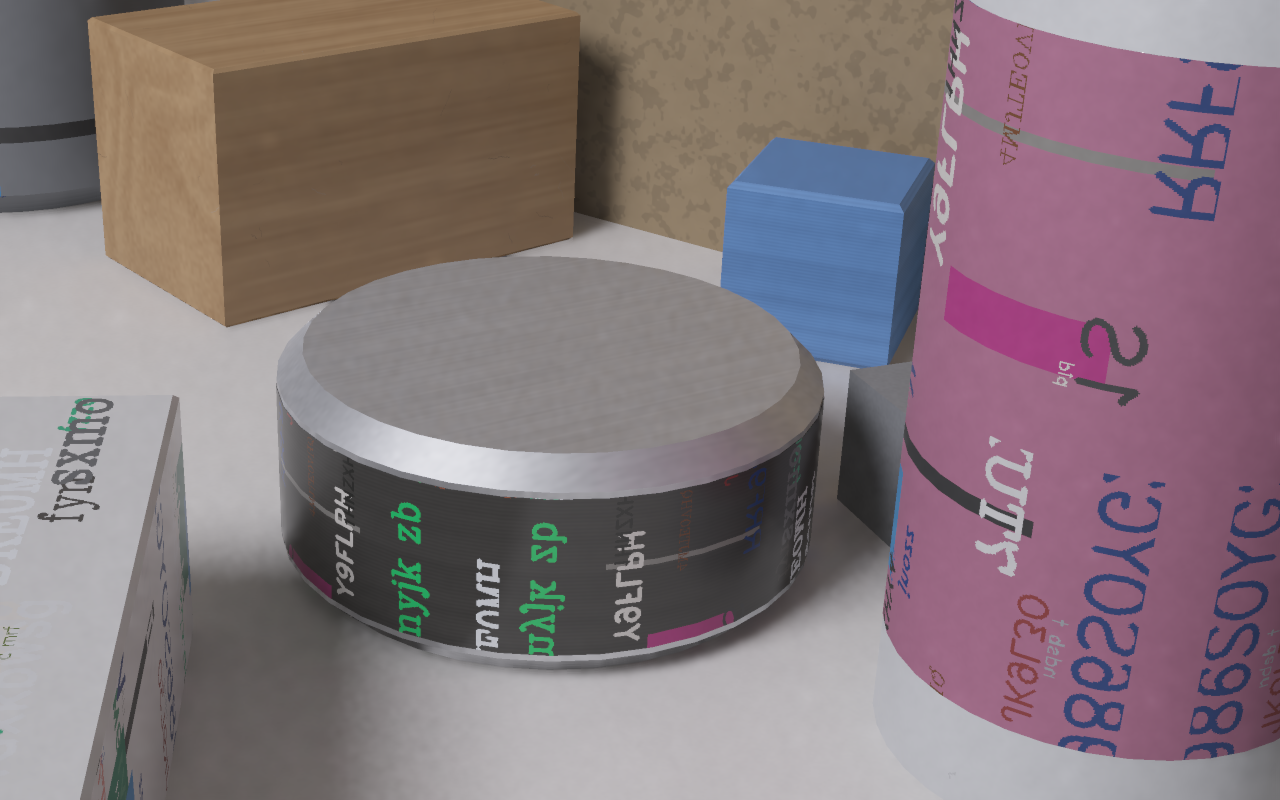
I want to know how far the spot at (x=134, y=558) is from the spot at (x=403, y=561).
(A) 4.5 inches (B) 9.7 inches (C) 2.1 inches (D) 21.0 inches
(C) 2.1 inches
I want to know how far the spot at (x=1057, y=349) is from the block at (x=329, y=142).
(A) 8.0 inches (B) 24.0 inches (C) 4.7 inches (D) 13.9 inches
(A) 8.0 inches
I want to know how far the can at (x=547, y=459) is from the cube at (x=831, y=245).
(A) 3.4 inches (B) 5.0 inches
(B) 5.0 inches
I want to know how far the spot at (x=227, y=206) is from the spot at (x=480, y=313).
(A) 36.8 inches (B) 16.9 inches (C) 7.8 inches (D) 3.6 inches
(D) 3.6 inches
